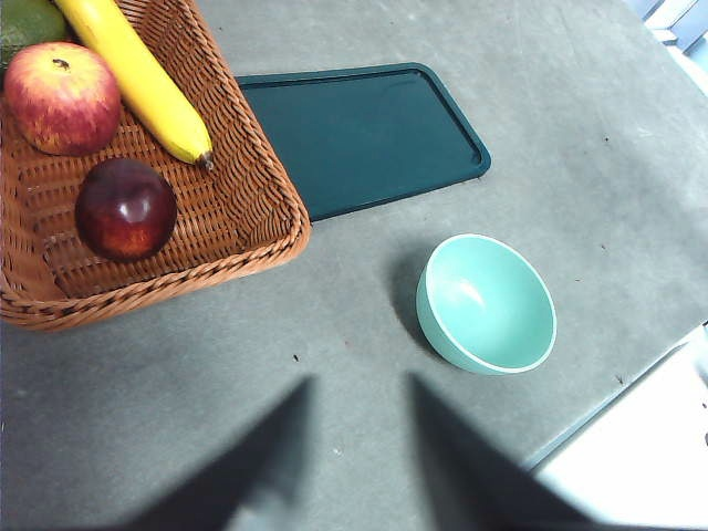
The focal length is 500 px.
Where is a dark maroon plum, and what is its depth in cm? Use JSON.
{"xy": [125, 209], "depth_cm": 30.6}
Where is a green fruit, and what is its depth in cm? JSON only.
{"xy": [25, 23], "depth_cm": 34.9}
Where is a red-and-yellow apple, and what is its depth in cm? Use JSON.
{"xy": [62, 96], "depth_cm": 32.1}
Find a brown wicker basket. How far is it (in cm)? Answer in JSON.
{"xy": [249, 166], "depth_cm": 38.5}
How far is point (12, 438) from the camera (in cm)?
28.8
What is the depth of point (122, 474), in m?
0.301
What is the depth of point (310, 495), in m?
0.334
